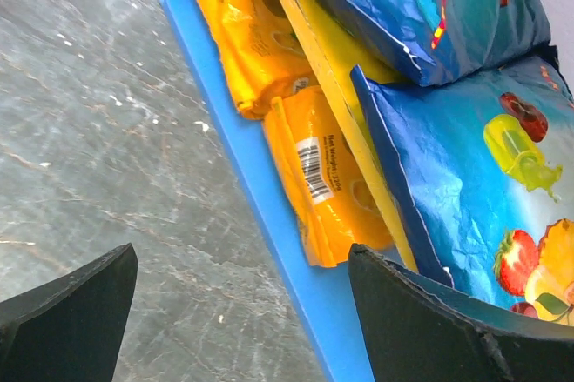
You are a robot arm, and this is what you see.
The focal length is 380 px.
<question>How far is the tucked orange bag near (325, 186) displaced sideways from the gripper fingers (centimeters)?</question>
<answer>right 5.9 centimeters</answer>
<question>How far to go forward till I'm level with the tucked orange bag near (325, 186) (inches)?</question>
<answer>4.0 inches</answer>
